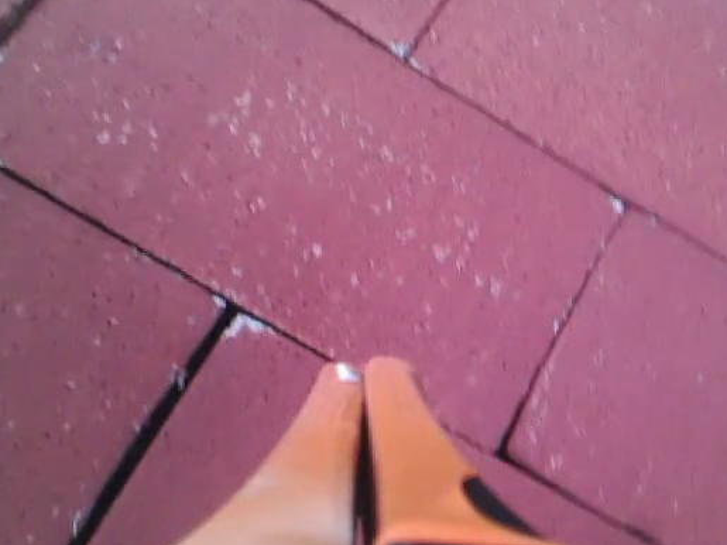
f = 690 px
Tell me the distance from the viewpoint to the surface at 205,338. [inches]
9.9 inches

i need the depth for the brick joint at 275,329
[inches]
10.1 inches

How much distance separates the camera from the surface at 476,136? [inches]
10.8 inches

What distance is there between the surface at 647,123 and the brick joint at 275,329? [inches]
6.8 inches

What's the distance between the surface at 205,338 and the surface at 586,40? [inches]
7.7 inches

What distance is the surface at 213,225 from the camera at? [inches]
10.0 inches

